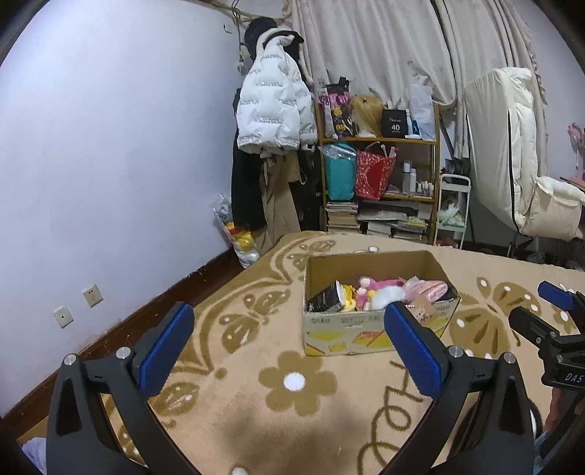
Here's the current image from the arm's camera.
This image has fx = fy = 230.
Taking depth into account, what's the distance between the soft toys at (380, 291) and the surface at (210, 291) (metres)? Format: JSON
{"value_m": 1.248}

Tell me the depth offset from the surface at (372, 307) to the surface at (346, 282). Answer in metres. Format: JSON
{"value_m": 0.105}

